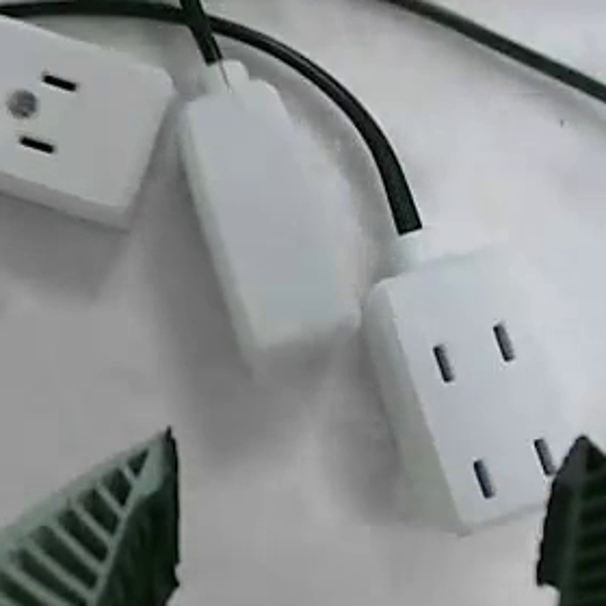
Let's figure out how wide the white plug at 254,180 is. Around 2.2 cm, I'd say.
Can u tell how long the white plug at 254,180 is 5.2 cm end to end.
